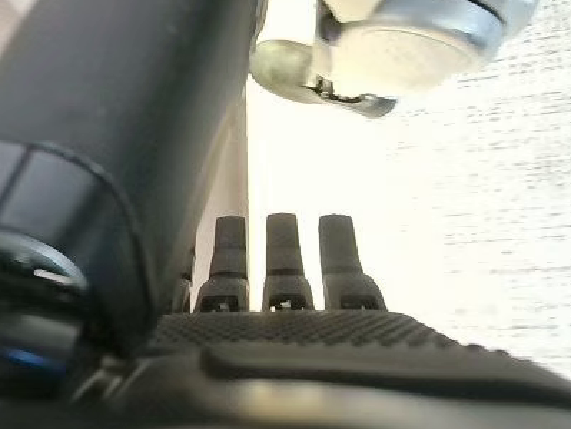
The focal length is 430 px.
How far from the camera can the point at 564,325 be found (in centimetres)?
57.6

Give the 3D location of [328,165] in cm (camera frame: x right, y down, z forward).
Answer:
(5.5, -6.6, 58.4)

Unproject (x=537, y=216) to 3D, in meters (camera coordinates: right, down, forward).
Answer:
(0.291, 0.002, 0.565)

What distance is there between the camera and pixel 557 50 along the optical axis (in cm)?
54.0

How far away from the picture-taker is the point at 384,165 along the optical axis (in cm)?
57.6

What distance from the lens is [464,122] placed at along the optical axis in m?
0.560

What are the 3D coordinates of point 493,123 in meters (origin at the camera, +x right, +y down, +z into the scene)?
(0.240, -0.108, 0.557)

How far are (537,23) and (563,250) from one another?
0.264m

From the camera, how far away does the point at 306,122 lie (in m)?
0.580

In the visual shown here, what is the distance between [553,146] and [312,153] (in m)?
0.269

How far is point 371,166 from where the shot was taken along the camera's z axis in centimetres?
57.8

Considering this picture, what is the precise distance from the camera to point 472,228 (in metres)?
0.575

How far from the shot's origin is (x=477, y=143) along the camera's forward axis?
0.562 metres

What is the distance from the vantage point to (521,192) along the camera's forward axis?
0.563 meters

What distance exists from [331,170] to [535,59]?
256 mm
